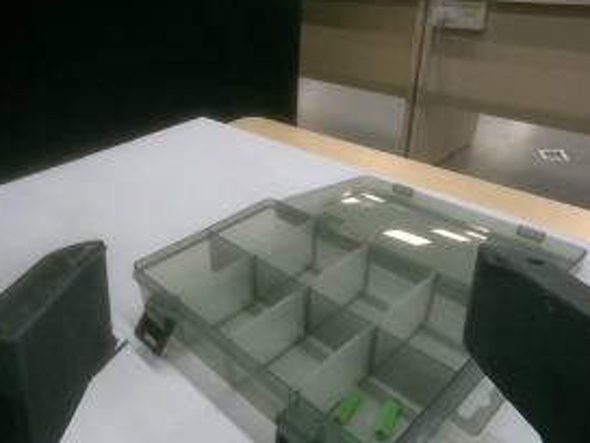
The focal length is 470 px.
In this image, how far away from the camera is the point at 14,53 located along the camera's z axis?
1.962ft

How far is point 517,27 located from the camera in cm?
139.6

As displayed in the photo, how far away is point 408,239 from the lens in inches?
15.55

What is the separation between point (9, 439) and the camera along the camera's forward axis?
61 mm

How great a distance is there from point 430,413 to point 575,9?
1399mm

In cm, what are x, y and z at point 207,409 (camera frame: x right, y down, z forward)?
(-4.8, 10.3, 25.3)

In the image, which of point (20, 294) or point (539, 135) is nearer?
point (20, 294)

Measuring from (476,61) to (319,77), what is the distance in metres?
0.621

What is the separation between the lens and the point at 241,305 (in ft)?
1.047

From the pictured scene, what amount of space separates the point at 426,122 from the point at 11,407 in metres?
1.814

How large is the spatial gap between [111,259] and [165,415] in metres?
0.167

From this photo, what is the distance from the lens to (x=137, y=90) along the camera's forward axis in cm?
77.7

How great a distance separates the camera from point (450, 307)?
315 millimetres

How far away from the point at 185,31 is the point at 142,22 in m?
0.097

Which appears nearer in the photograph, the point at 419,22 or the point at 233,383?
the point at 233,383

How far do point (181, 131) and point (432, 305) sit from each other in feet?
1.432

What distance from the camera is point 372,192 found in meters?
0.458

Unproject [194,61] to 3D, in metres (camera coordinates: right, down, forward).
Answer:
(-0.187, -0.294, 0.863)

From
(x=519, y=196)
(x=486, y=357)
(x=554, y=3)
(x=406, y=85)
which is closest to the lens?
(x=486, y=357)

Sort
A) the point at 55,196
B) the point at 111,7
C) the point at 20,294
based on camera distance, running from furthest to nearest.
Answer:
the point at 111,7 > the point at 55,196 > the point at 20,294

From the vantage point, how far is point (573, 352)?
0.075 m

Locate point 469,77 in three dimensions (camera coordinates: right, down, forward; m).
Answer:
(0.538, -0.449, 1.544)

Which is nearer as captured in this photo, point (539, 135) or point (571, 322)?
point (571, 322)
